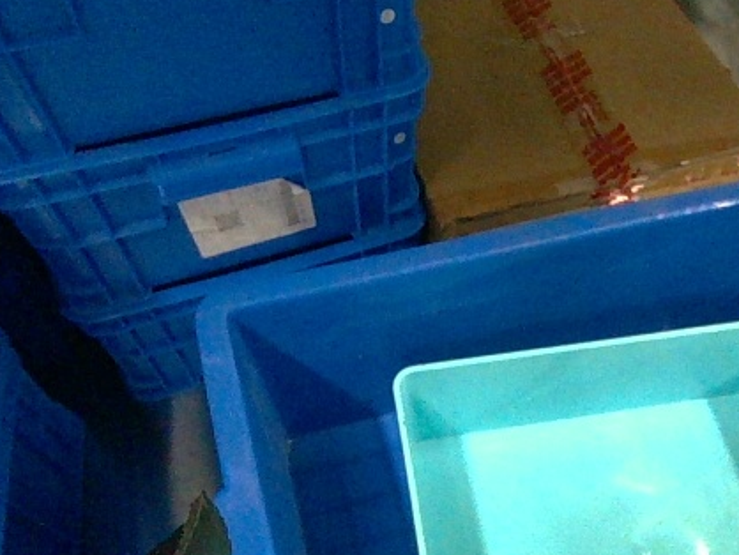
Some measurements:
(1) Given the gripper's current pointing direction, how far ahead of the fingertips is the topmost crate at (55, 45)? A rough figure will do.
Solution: Around 36 cm.
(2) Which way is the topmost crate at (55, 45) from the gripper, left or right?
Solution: Left.
